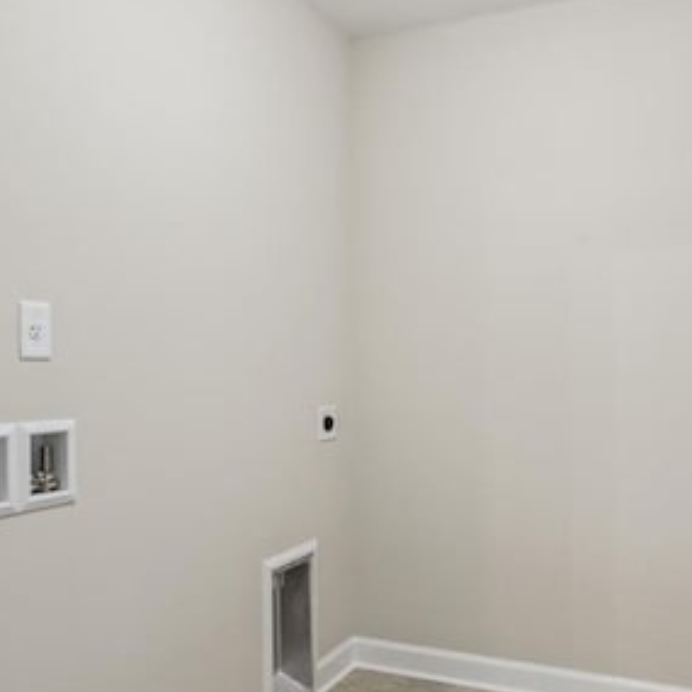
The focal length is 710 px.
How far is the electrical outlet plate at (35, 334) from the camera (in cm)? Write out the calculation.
Edges: (35, 300), (35, 360)
Physical size ≈ 13.3 cm
Size in the image = 360 − 300 = 60 px
Depth = focal length × physical size ÷ size in the image = 710 × 13.3 ÷ 60 = 157.4 cm
